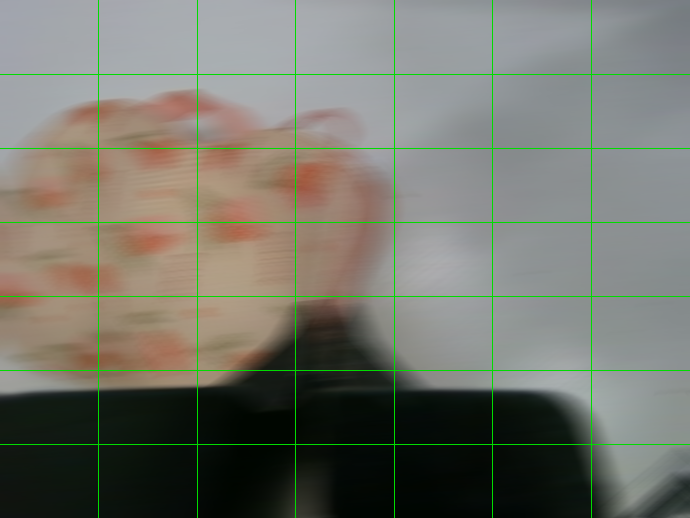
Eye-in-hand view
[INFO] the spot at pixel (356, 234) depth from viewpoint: 5.5 in.
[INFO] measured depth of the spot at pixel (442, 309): 11.3 in.
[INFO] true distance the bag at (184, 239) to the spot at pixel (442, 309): 6.8 in.
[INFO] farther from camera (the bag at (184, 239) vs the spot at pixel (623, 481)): The spot at pixel (623, 481).
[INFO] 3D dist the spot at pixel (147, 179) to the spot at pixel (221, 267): 2.7 in.
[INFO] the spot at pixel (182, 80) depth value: 13.4 in.
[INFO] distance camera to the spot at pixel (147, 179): 8.2 in.
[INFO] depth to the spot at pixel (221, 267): 7.1 in.
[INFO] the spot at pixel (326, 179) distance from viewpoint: 6.2 in.
